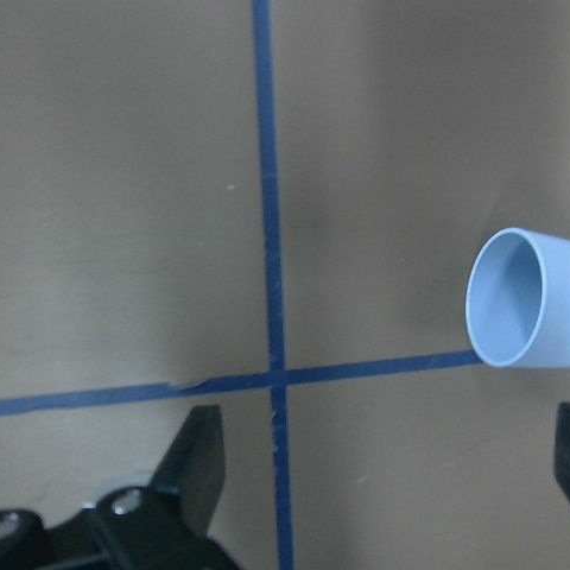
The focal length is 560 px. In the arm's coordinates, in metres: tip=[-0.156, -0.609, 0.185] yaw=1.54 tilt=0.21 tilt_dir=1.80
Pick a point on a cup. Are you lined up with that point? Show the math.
Cup: at (553, 302)
Where the gripper would land: (312, 303)
Gap right in the image: about 0.114 m
Gap up in the image: about 0.009 m
Image right, in the arm's axes = (cos(yaw), sin(yaw)) = (cos(1.54), sin(1.54)) = (0.031, 1.000)
Image up, in the arm's axes = (-sin(yaw), cos(yaw)) = (-1.000, 0.031)
Move = gap right * image right + gap up * image up = 0.114 * (0.031, 1.000) + 0.009 * (-1.000, 0.031) = (-0.005, 0.114) m
New position = tip + move = (-0.156, -0.609) + (-0.005, 0.114) = (-0.161, -0.495) m
Distance to move = sqrt((-0.005)^2 + 0.114^2) = 0.114 m
Lined up (within 0.02 m)? 0.114 >= 0.02, so no
